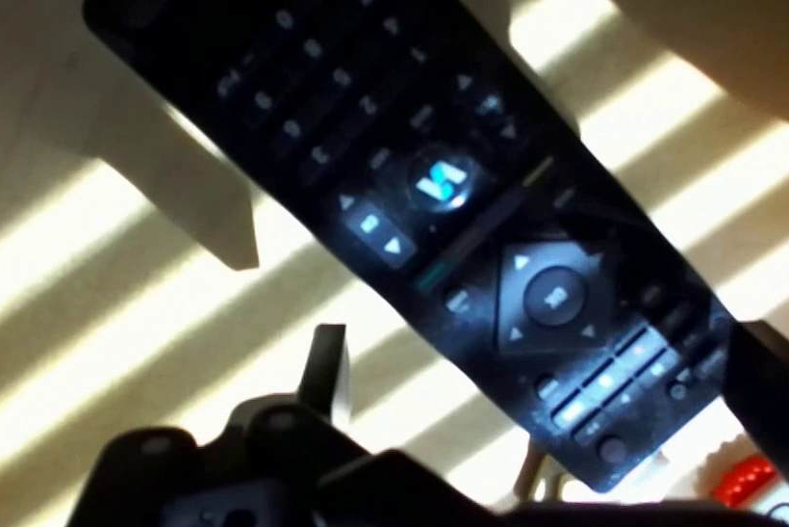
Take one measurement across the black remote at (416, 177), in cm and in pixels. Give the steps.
True size ~ 5.8 cm
Edges: (341, 260), (517, 69)
Size in the image = sqrt((517 - 341)**2 + (260 - 69)**2) = 260 px
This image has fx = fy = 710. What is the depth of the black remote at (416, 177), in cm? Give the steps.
Distance = focal length * true size / size in the image = 710 * 5.8 / 260 = 15.8 cm
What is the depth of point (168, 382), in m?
0.181
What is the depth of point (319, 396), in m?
0.126
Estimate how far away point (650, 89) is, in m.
0.176
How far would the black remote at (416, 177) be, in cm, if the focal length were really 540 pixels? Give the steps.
Distance = focal length * true size / size in the image = 540 * 5.8 / 260 = 12.0 cm
